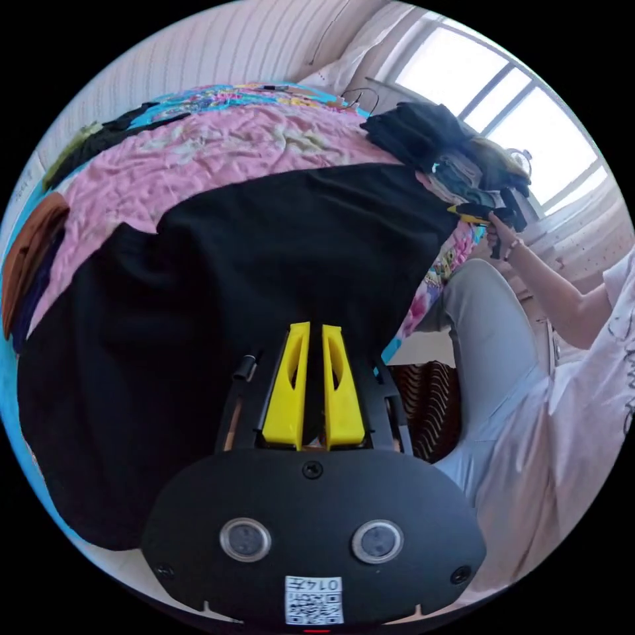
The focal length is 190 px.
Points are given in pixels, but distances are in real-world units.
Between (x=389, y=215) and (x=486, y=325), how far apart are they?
0.310m

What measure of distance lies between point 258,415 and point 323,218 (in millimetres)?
292

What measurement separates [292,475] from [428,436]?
38.0 centimetres

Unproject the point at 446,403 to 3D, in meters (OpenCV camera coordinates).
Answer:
(0.260, 0.162, 0.311)

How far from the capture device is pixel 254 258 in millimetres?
215

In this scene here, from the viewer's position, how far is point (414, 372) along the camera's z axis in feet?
1.275

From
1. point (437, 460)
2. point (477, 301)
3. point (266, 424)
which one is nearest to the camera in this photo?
point (266, 424)

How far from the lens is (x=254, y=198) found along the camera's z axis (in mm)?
242

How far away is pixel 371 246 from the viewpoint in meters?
0.281

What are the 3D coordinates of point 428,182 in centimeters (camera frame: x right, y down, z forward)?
(43.0, -56.0, 53.2)

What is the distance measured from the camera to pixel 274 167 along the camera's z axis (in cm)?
29.3

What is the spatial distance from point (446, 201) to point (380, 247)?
56.1cm

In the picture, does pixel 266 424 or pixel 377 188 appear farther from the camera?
pixel 377 188

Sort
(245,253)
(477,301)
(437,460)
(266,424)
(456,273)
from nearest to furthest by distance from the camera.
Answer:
(266,424)
(245,253)
(437,460)
(477,301)
(456,273)

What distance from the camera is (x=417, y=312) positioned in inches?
13.57

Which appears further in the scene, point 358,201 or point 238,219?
point 358,201

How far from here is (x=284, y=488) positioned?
0.040m

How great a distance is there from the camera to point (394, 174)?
0.405 meters

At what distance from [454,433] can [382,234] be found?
417 mm

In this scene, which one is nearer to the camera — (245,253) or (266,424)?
(266,424)

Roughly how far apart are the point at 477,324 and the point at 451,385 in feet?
0.483

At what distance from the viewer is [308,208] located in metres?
0.268

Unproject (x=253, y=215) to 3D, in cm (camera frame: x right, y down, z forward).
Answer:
(-9.7, -15.7, 23.5)
